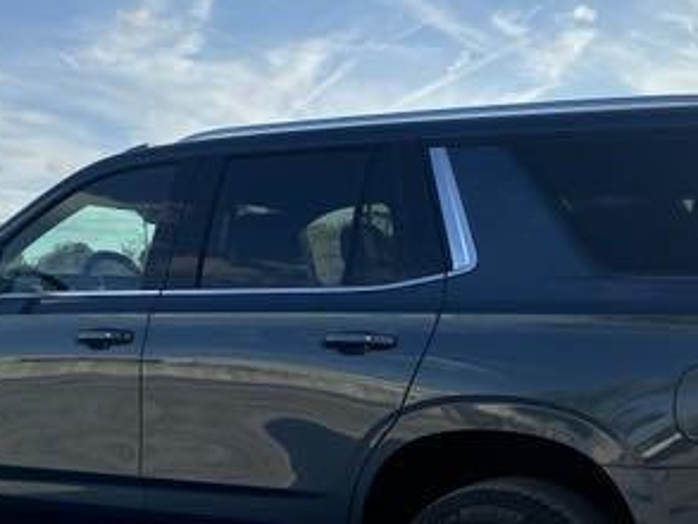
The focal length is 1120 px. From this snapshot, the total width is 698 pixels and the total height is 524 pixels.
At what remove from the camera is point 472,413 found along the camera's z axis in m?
3.40

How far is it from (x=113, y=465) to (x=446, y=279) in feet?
5.02

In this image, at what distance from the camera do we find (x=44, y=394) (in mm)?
4456

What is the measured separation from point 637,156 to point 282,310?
1.30m

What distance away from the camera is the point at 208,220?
14.0 ft

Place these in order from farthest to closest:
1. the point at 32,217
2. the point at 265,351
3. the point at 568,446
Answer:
1. the point at 32,217
2. the point at 265,351
3. the point at 568,446

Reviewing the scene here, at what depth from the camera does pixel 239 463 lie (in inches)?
154

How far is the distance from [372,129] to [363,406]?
3.28 feet

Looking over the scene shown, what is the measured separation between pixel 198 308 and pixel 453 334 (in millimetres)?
1059

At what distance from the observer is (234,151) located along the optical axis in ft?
14.1

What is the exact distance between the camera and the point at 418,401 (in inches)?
138

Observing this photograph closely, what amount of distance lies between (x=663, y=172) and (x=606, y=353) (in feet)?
2.00

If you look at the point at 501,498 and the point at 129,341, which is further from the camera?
the point at 129,341

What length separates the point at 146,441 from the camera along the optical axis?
414 centimetres

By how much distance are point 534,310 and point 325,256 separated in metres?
0.87

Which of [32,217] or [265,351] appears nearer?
[265,351]

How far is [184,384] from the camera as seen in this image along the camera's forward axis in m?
4.04

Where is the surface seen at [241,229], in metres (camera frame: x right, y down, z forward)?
(-0.39, -0.11, 4.19)

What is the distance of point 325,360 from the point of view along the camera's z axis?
12.2 feet

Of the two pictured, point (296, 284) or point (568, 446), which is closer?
point (568, 446)

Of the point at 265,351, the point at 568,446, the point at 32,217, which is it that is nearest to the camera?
the point at 568,446

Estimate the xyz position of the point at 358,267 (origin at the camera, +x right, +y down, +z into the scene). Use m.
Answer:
(0.03, 0.02, 3.82)

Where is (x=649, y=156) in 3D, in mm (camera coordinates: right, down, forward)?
(927, -328, 3428)
